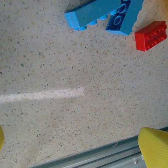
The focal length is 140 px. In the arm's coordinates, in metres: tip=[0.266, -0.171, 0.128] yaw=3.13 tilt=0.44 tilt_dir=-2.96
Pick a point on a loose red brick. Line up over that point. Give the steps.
Loose red brick: pixel (151, 35)
Where the gripper would land: (35, 79)
Error right in the image ≈ 0.183 m
Error up in the image ≈ 0.057 m
Image right, in the arm's axes = (cos(yaw), sin(yaw)) = (cos(3.13), sin(3.13)) = (-1.000, 0.012)
Image up, in the arm's axes = (-sin(yaw), cos(yaw)) = (-0.012, -1.000)
Move = error right · image right + error up · image up = 0.183 · (-1.000, 0.012) + 0.057 · (-0.012, -1.000) = (-0.184, -0.055) m
Goal = tip + move = (0.266, -0.171) + (-0.184, -0.055) = (0.082, -0.226) m
Distance to move = √((-0.184)² + (-0.055)²) = 0.192 m
Already lined up (within 0.02 m)? 0.192 ≥ 0.02, so no
